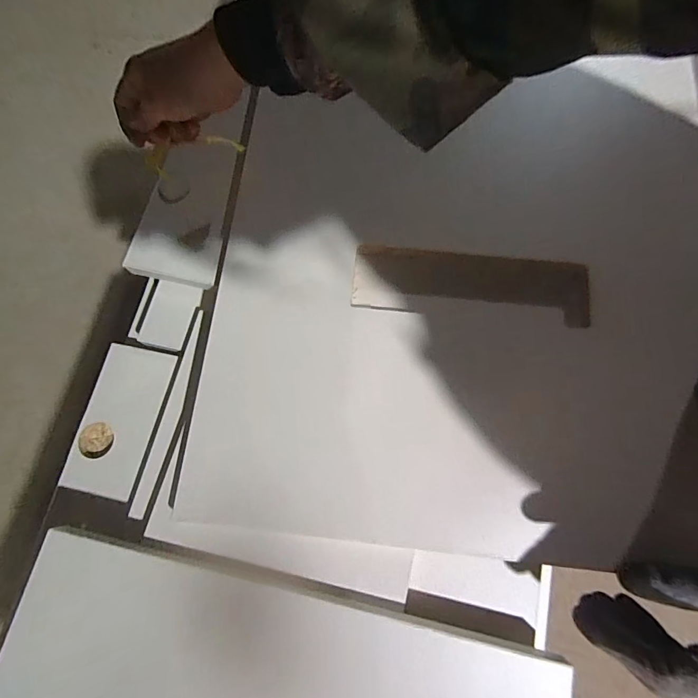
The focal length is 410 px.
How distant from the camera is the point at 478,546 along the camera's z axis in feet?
1.051

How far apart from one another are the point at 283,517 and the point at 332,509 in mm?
40

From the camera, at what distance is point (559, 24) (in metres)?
0.216

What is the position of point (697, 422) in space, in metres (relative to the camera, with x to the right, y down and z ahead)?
(0.299, 0.063, 0.352)

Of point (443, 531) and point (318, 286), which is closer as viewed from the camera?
point (443, 531)

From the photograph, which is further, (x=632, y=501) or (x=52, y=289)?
(x=52, y=289)

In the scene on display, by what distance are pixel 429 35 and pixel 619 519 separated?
386mm

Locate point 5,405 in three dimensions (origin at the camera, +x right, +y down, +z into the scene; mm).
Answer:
(-967, 158, 1151)

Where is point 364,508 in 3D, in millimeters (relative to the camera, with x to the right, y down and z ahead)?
(12, 131, 338)

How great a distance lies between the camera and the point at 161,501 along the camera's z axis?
355mm

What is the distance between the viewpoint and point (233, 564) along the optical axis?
33.5 centimetres

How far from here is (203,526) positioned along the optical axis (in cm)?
33.2

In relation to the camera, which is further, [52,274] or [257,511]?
[52,274]

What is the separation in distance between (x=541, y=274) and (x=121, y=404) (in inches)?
17.04

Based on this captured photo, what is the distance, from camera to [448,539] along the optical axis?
32.3cm

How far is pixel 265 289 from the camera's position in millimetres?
387

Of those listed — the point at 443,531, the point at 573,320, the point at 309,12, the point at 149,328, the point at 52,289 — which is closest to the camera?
the point at 309,12

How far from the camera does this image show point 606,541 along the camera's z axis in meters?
0.329

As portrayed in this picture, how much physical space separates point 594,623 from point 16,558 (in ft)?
4.406

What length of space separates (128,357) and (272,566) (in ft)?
0.833

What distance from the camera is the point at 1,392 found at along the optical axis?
3.803 ft

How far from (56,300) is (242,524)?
1.321m

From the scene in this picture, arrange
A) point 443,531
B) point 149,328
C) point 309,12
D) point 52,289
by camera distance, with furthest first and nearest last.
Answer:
1. point 52,289
2. point 149,328
3. point 443,531
4. point 309,12
